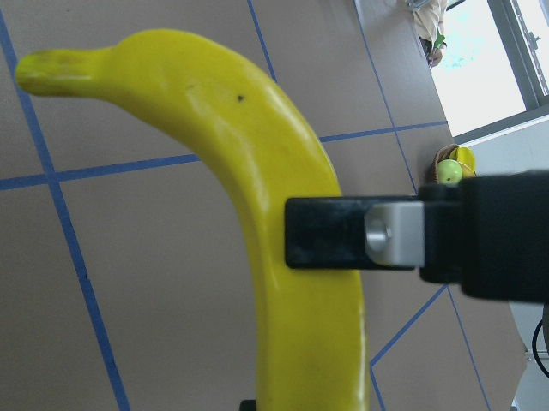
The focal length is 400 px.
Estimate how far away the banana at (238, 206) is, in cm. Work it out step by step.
Real span ≈ 15.4 cm
Edges: (119, 44), (366, 379)
Span in the image = √((366 − 119)² + (379 − 44)²) = 416 px
Depth = focal length × real span ÷ span in the image = 400 × 15.4 ÷ 416 = 14.8 cm
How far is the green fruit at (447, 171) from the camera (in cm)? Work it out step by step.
Real span ≈ 6.0 cm
Edges: (437, 171), (461, 171)
Span in the image = 461 − 437 = 24 px
Depth = focal length × real span ÷ span in the image = 400 × 6.0 ÷ 24 = 100.0 cm
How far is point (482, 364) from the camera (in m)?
1.007
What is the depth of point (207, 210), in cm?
51.2
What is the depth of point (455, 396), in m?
0.862
